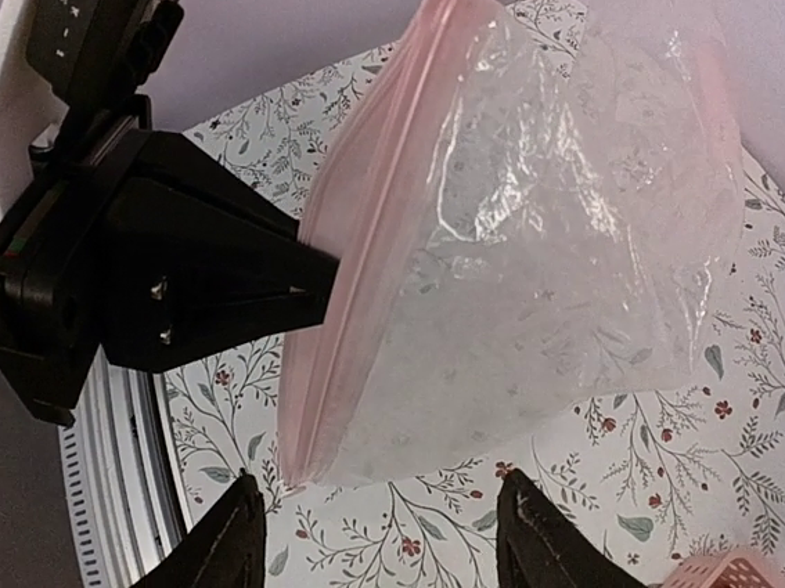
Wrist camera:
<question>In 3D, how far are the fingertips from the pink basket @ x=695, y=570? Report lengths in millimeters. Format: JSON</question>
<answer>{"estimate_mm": 315}</answer>
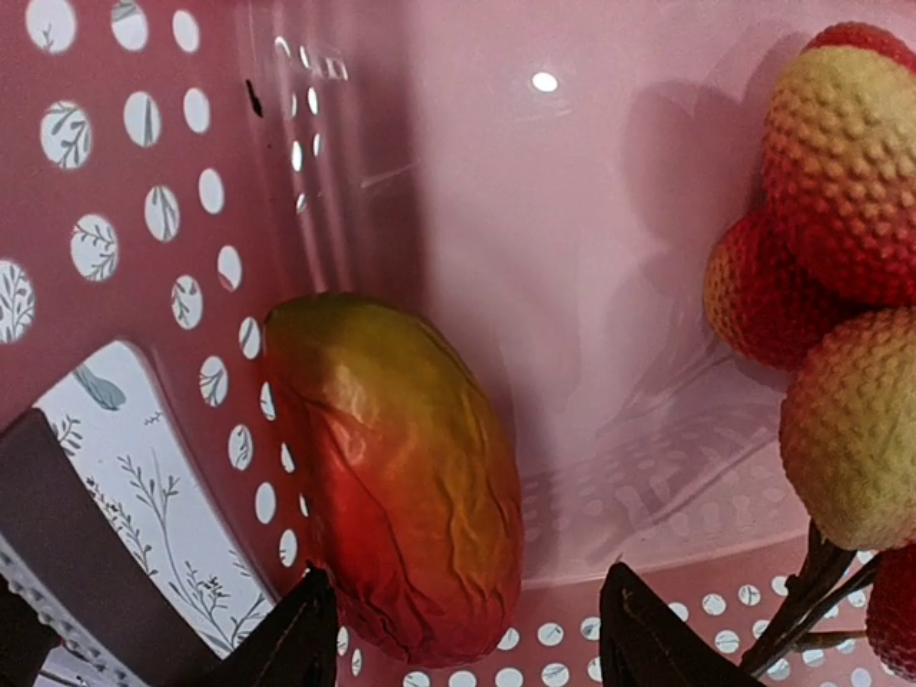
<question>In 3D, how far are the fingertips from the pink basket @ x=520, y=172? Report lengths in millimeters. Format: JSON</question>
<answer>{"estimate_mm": 87}</answer>
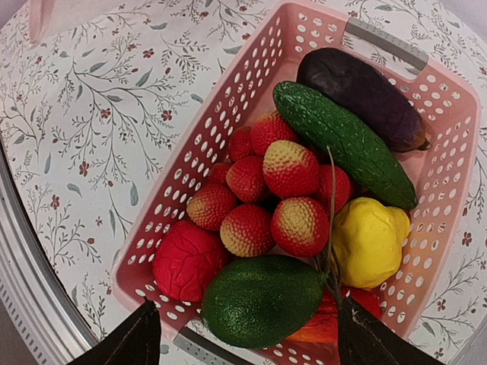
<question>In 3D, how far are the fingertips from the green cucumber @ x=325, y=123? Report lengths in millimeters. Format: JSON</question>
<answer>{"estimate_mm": 133}</answer>
